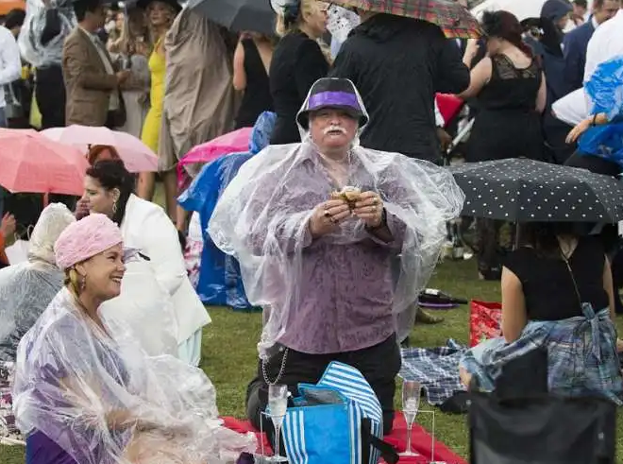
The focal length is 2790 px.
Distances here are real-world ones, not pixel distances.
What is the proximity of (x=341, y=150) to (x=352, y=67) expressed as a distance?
353cm

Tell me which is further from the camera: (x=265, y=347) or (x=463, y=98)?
(x=463, y=98)

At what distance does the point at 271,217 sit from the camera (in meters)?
10.7

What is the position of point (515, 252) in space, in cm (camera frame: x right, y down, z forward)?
(86, 9, 1175)

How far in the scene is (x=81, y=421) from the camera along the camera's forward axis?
9558 millimetres

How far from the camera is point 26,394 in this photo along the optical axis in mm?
9632

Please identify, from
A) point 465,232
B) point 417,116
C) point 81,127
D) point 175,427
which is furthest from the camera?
point 465,232

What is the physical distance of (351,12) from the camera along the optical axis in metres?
17.3

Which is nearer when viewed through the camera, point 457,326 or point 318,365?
point 318,365

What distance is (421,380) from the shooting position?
1319cm

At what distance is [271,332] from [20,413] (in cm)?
161

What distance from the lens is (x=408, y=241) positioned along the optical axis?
10.8 meters

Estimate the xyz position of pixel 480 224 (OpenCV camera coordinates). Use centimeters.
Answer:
(121, -5, 1984)

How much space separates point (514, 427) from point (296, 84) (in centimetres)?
969

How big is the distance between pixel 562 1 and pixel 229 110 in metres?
11.1

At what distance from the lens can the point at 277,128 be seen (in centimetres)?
1649

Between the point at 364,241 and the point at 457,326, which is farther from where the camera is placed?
the point at 457,326

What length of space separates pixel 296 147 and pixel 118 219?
2025 millimetres

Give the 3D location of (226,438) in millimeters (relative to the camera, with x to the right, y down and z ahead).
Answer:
(-325, 786, 10598)

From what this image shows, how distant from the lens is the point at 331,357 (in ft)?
35.6

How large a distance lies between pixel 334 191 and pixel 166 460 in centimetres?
150

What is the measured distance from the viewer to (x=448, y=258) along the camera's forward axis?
21.6 metres

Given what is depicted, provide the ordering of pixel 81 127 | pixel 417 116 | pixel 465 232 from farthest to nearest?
pixel 465 232 → pixel 81 127 → pixel 417 116
